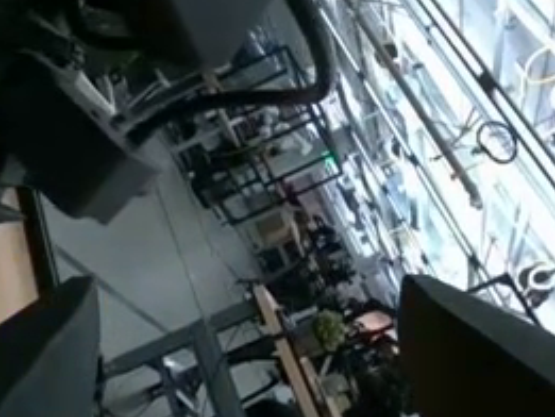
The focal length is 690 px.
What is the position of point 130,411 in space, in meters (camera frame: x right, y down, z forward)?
(-0.657, 0.899, 3.018)

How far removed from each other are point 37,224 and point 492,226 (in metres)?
4.52

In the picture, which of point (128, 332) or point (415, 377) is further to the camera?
point (128, 332)

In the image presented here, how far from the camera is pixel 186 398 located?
3027mm

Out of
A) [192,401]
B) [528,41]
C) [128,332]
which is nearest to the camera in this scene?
[192,401]

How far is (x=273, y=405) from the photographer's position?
108.65 inches

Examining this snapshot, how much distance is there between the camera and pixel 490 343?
8.4 cm

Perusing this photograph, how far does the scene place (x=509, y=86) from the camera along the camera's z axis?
4789 mm

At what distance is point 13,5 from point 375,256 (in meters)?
4.90

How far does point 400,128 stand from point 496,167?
697mm

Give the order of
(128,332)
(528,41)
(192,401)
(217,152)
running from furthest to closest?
(217,152) > (528,41) > (128,332) > (192,401)

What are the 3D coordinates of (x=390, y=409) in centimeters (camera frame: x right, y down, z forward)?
(43.1, 79.3, 283.7)

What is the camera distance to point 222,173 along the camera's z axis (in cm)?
493.2

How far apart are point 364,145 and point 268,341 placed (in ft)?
8.63

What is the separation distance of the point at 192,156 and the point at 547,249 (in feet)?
8.05

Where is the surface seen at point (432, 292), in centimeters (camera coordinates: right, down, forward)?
(2.1, 1.2, 10.1)

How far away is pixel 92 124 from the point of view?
243 mm

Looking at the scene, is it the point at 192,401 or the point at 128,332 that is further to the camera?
the point at 128,332

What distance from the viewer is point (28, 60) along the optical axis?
0.24 m

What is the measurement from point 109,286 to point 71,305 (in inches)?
136.80

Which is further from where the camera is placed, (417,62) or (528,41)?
(417,62)

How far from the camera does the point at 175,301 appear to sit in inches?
170.34

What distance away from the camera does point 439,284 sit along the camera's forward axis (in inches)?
4.11
